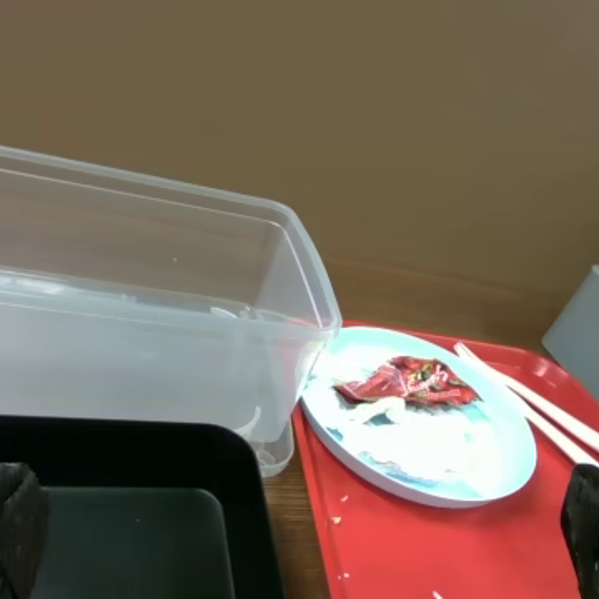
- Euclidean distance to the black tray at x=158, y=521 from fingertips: 21.4 cm.
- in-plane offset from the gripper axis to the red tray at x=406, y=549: Right by 5.9 cm, then down by 19.1 cm.
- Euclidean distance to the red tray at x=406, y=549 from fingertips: 24.6 cm.
